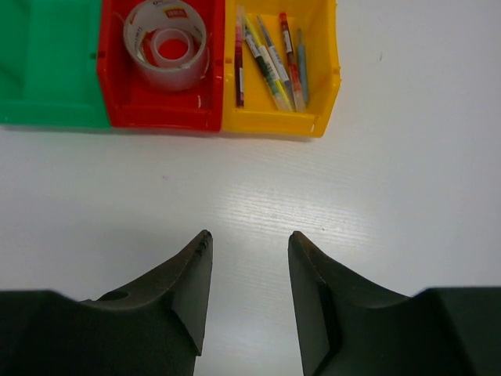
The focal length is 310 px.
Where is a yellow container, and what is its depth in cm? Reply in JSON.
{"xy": [314, 16], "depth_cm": 36.4}
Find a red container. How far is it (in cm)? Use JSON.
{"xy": [136, 106], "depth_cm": 31.6}
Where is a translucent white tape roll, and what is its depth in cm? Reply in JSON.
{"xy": [157, 15], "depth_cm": 33.2}
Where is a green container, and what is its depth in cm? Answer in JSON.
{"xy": [49, 84], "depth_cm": 35.3}
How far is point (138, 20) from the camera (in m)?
0.32
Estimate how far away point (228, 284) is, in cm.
35.0
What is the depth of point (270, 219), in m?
0.36
